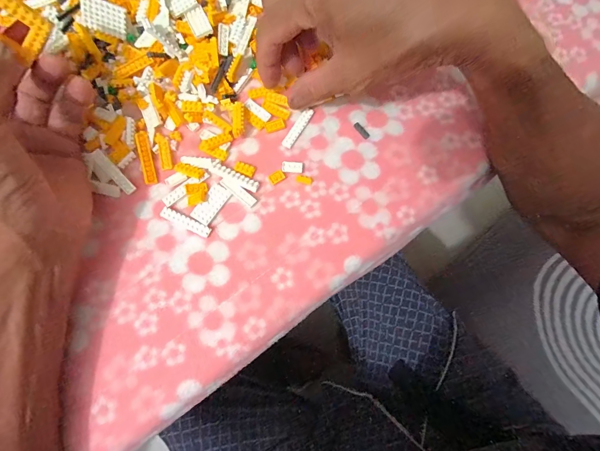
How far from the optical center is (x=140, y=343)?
0.221 m

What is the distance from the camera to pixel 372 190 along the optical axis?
0.843 feet

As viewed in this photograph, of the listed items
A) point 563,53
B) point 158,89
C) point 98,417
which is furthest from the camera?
point 563,53

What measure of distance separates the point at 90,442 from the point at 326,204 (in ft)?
0.745

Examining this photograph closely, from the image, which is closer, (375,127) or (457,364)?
(375,127)

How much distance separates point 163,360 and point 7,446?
83 mm

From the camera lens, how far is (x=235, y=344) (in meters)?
0.225

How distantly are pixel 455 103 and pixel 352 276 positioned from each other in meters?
0.178

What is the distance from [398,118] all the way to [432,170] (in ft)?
0.179

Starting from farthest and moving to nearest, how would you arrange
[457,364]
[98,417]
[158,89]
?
[457,364]
[158,89]
[98,417]

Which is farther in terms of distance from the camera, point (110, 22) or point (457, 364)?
point (457, 364)

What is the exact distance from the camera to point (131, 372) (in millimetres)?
217

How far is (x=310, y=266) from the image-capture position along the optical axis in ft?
0.788

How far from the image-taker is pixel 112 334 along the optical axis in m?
0.221

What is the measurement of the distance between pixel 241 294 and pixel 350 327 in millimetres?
315

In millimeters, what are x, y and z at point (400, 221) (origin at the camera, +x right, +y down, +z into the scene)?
(81, -3, 254)

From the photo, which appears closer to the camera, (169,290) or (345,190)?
(169,290)

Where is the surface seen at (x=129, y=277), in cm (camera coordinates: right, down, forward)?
(-12.6, 3.9, 23.4)

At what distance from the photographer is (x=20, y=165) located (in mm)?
176

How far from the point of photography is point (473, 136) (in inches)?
10.76

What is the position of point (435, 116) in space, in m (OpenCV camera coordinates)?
(0.119, -0.095, 0.277)

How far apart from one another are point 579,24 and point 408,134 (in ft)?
0.701

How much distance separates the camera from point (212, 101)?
10.13 inches
